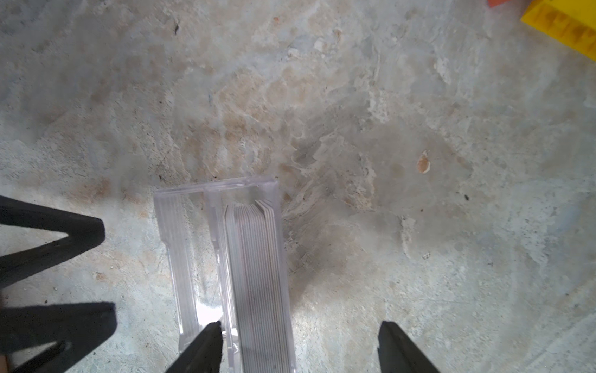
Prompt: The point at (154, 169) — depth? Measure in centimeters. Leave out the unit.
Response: 17.2

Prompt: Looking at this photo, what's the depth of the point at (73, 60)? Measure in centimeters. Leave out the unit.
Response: 17.4

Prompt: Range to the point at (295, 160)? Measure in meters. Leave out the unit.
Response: 0.160

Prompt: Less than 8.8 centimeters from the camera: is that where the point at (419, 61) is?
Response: no

